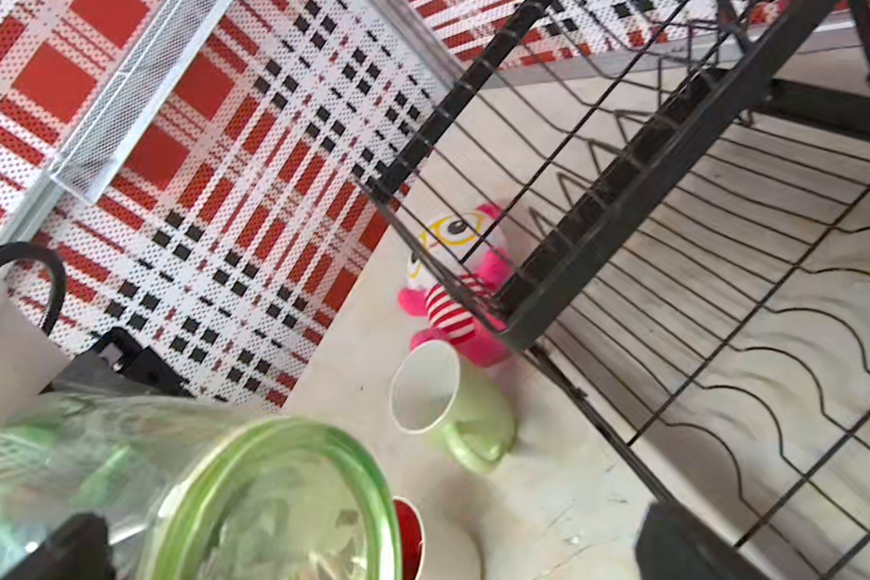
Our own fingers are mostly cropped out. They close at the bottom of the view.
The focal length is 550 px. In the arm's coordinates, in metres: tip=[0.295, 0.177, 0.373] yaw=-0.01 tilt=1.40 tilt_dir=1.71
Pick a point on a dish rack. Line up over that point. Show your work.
Dish rack: pixel (827, 290)
Going straight down, the gripper lands: below the image
Error right in the image: about 0.125 m
Error up in the image: about 0.237 m
Image right, in the arm's axes = (cos(yaw), sin(yaw)) = (cos(-0.01), sin(-0.01)) = (1.000, -0.010)
Image up, in the arm's axes = (-sin(yaw), cos(yaw)) = (0.010, 1.000)
Move = error right * image right + error up * image up = 0.125 * (1.000, -0.010) + 0.237 * (0.010, 1.000) = (0.127, 0.236) m
Target = tip + move = (0.295, 0.177) + (0.127, 0.236) = (0.422, 0.413) m
Length of the move = sqrt(0.127^2 + 0.236^2) = 0.268 m
Lined up already (within 0.02 m)? 0.268 >= 0.02, so no
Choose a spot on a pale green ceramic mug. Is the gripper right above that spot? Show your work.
Pale green ceramic mug: pixel (456, 406)
Going straight down, the gripper lands: below the image
Error right in the image: about -0.141 m
Error up in the image: about 0.236 m
Image right, in the arm's axes = (cos(yaw), sin(yaw)) = (cos(-0.01), sin(-0.01)) = (1.000, -0.010)
Image up, in the arm's axes = (-sin(yaw), cos(yaw)) = (0.010, 1.000)
Move = error right * image right + error up * image up = -0.141 * (1.000, -0.010) + 0.236 * (0.010, 1.000) = (-0.139, 0.237) m
Target = tip + move = (0.295, 0.177) + (-0.139, 0.237) = (0.156, 0.414) m
Length of the move = sqrt((-0.139)^2 + 0.237^2) = 0.275 m
Lined up (within 0.02 m)? 0.275 >= 0.02, so no
